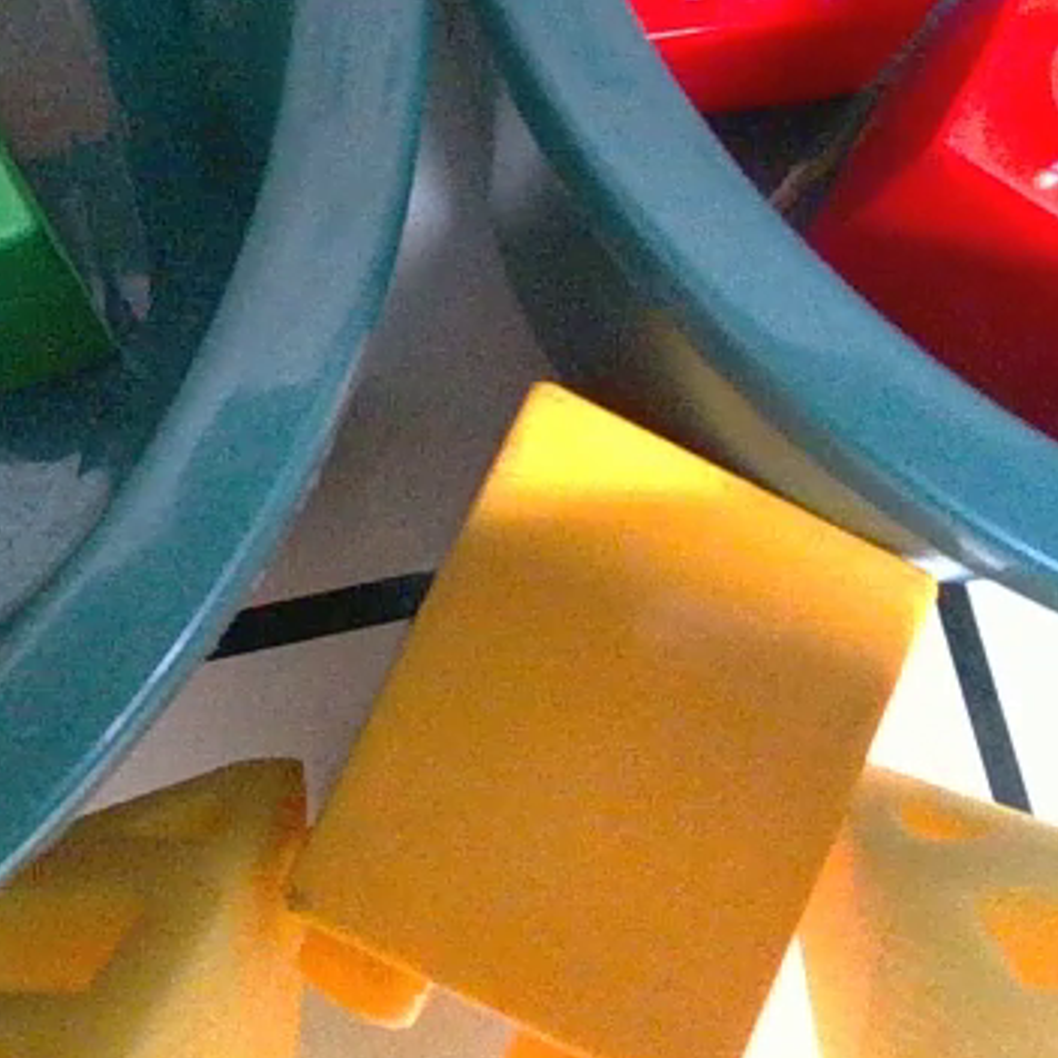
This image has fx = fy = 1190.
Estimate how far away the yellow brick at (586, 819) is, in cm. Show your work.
Real span ≈ 3.6 cm
Endpoints: (496, 1008), (748, 485)
Span in pixels = √((748 - 496)² + (1008 - 485)²) = 581 px
Distance = focal length · real span / span in pixels = 1190 · 3.6 / 581 = 7.4 cm
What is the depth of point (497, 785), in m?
0.07
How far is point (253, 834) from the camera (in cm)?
7.7
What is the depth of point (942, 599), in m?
0.12
